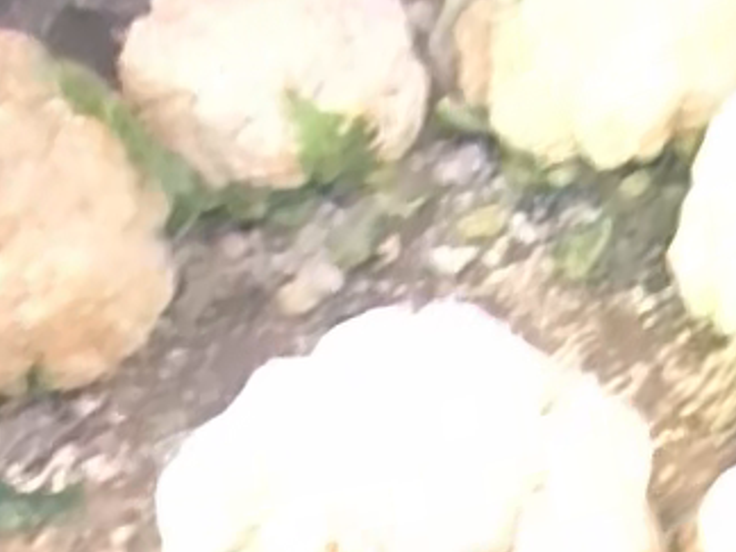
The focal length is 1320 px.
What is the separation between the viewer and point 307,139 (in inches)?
27.29

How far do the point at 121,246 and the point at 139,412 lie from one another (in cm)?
9.7

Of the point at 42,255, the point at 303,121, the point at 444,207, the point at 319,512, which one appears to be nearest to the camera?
the point at 319,512

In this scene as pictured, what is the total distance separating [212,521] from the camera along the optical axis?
17.41 inches

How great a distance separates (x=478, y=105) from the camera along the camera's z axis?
758 mm

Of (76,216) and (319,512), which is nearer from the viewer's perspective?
(319,512)

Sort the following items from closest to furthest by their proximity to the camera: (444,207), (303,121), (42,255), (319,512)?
1. (319,512)
2. (42,255)
3. (303,121)
4. (444,207)

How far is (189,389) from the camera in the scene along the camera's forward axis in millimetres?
674

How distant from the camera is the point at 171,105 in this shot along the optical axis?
707 mm

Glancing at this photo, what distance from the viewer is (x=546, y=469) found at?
44.6 centimetres

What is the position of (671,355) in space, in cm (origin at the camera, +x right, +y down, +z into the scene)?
(15.6, 4.1, 67.3)

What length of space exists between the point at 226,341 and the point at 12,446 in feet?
0.39

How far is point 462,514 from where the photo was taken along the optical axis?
1.409 feet

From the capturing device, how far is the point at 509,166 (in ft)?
2.50

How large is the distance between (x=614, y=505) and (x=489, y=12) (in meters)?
0.36

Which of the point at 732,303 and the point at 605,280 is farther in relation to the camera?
the point at 605,280

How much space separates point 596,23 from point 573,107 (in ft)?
0.15

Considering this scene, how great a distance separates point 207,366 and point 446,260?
5.69 inches

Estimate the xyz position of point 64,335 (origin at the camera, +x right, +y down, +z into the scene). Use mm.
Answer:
(-140, 27, 617)

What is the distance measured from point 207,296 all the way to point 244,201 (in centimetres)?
5.6

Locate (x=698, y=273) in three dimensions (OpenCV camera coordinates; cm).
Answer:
(16.1, -0.1, 63.8)

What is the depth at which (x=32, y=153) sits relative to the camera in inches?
23.65
